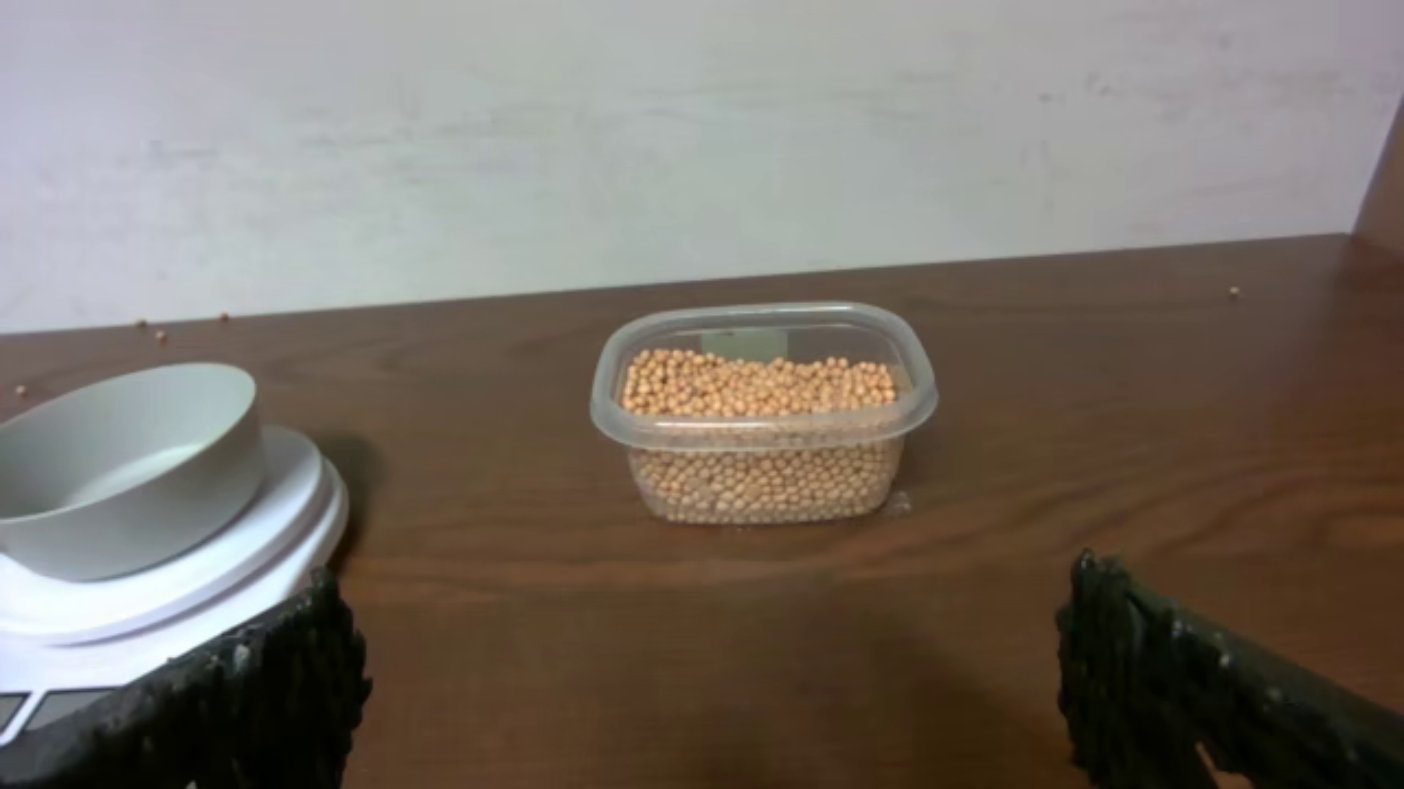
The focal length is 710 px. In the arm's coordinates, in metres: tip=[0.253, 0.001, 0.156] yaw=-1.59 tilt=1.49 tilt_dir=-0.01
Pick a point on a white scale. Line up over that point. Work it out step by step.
White scale: at (209, 573)
Going straight down, the gripper lands: below the picture
Offset right in the picture ≈ -0.220 m
Offset up in the picture ≈ 0.158 m
Picture right, in the arm's axes = (cos(yaw), sin(yaw)) = (cos(-1.59), sin(-1.59)) = (-0.019, -1.000)
Picture up, in the arm's axes = (-sin(yaw), cos(yaw)) = (1.000, -0.019)
Move = offset right × picture right + offset up × picture up = -0.220 × (-0.019, -1.000) + 0.158 × (1.000, -0.019) = (0.162, 0.217) m
New position = tip + move = (0.253, 0.001) + (0.162, 0.217) = (0.415, 0.218) m
Length of the move = √(0.162² + 0.217²) = 0.271 m
Already lined up (within 0.02 m)? 0.271 ≥ 0.02, so no
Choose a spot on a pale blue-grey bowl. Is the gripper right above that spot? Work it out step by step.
Pale blue-grey bowl: at (128, 465)
Going straight down, the gripper lands: below the picture
Offset right in the picture ≈ -0.298 m
Offset up in the picture ≈ 0.223 m
Picture right, in the arm's axes = (cos(yaw), sin(yaw)) = (cos(-1.59), sin(-1.59)) = (-0.019, -1.000)
Picture up, in the arm's axes = (-sin(yaw), cos(yaw)) = (1.000, -0.019)
Move = offset right × picture right + offset up × picture up = -0.298 × (-0.019, -1.000) + 0.223 × (1.000, -0.019) = (0.229, 0.294) m
New position = tip + move = (0.253, 0.001) + (0.229, 0.294) = (0.482, 0.295) m
Length of the move = √(0.229² + 0.294²) = 0.373 m
Lined up (within 0.02 m)? 0.373 ≥ 0.02, so no
